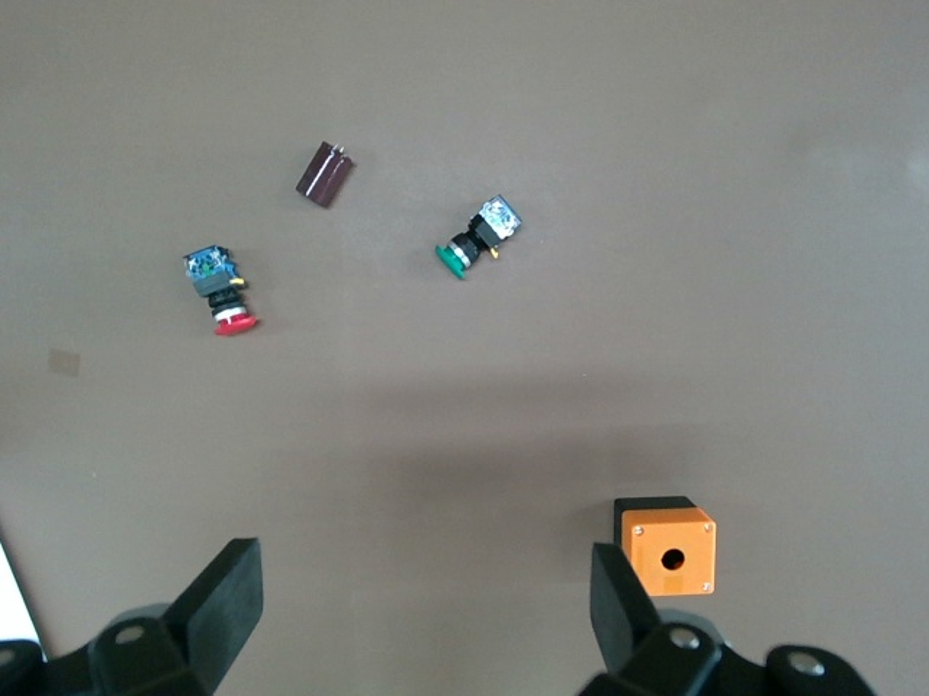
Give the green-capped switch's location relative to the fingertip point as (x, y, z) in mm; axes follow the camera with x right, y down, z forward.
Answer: (17, -159, 349)
